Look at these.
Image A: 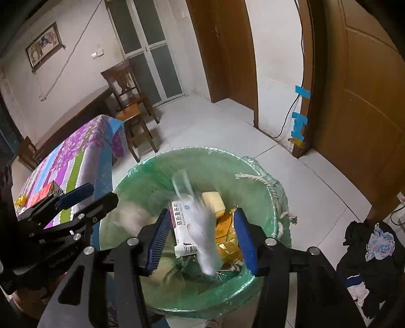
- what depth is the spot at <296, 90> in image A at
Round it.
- The image puts the spot at <296, 90> in image A at a depth of 75 cm.
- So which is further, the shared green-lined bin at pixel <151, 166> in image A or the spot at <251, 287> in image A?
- Comparing the shared green-lined bin at pixel <151, 166> in image A with the spot at <251, 287> in image A, the object at greater depth is the shared green-lined bin at pixel <151, 166> in image A.
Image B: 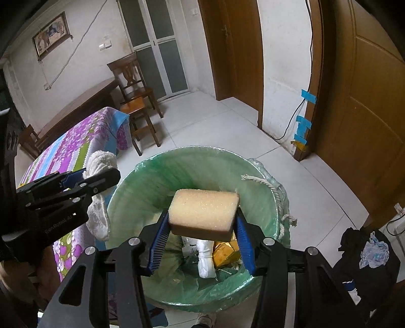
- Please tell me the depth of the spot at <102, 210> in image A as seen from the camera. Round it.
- In camera coordinates, the spot at <102, 210> in image A has a depth of 12 cm.
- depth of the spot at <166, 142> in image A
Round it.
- The spot at <166, 142> in image A sits 156 cm from the camera.
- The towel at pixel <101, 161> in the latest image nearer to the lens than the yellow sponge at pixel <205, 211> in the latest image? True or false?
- False.
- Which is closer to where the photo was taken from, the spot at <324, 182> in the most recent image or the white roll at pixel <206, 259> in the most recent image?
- Comparing how far the spot at <324, 182> in the most recent image and the white roll at pixel <206, 259> in the most recent image are from the camera, the nearer is the white roll at pixel <206, 259> in the most recent image.
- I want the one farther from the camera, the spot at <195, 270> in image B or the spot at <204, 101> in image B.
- Between the spot at <195, 270> in image B and the spot at <204, 101> in image B, the more distant from the lens is the spot at <204, 101> in image B.
